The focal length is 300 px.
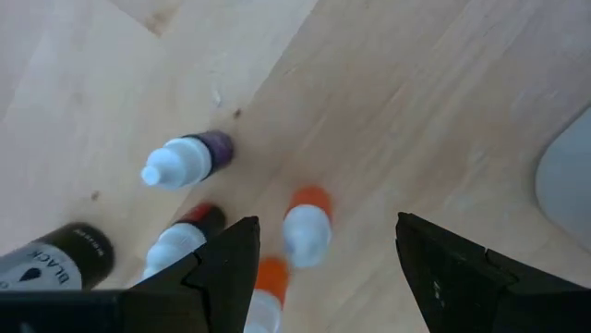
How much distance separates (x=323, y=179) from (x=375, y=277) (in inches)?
2.20

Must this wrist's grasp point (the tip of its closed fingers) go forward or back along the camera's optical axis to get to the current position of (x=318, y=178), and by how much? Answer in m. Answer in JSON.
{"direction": "forward", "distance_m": 0.028}

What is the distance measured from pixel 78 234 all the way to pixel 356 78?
151mm

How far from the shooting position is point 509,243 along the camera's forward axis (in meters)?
0.136

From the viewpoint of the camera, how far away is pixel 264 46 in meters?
0.126

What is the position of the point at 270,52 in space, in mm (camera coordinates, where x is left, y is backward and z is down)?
(12, -126, -50)

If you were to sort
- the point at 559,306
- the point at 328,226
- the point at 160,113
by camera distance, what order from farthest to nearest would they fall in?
the point at 160,113
the point at 328,226
the point at 559,306

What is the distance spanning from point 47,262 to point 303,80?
13.2 centimetres

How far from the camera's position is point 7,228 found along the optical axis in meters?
0.158

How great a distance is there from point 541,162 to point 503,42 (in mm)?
53

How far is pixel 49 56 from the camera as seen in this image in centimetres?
13.5

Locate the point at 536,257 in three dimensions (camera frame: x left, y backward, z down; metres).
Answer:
(-0.110, -0.136, 0.041)

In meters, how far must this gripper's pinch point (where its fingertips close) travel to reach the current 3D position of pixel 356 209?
0.034

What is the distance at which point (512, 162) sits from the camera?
12.8 cm

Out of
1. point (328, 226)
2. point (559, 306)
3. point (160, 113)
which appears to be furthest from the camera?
point (160, 113)

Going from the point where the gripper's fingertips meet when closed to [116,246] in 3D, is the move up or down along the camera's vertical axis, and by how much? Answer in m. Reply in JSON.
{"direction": "down", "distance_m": 0.021}

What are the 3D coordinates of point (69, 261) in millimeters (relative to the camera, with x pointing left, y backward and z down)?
(102, -131, 41)

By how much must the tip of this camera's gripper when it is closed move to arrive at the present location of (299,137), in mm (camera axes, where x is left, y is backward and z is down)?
(9, -24, -33)

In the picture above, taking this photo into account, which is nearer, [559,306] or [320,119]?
[559,306]

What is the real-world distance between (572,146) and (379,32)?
94 millimetres

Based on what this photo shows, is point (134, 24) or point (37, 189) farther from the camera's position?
point (37, 189)

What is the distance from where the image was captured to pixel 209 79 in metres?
0.131

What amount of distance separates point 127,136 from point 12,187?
0.072m

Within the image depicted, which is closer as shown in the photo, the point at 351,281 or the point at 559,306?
the point at 559,306

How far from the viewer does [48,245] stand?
0.430 ft

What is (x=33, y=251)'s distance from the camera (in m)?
0.126

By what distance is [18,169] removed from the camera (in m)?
0.150
